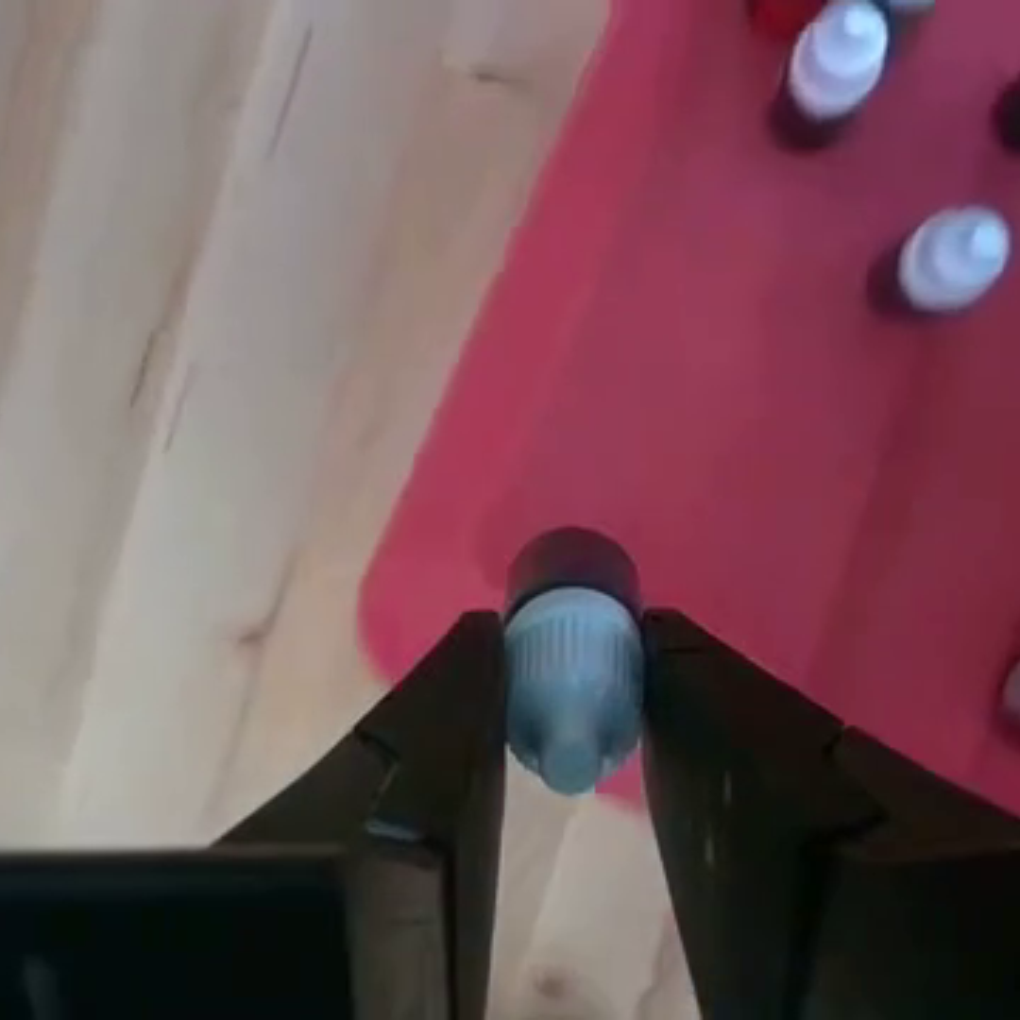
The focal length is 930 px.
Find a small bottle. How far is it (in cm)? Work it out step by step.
Position in the image: (840, 46)
Opposite edges: (790, 55), (869, 94)
Size in pixels = √((869 − 790)² + (94 − 55)²) = 88 px
Real size ≈ 1.7 cm
Distance from the camera = focal length × real size ÷ size in pixels = 930 × 1.7 ÷ 88 = 18.0 cm
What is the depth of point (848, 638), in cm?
22.4
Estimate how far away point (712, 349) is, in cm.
22.4
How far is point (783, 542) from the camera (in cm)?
22.4
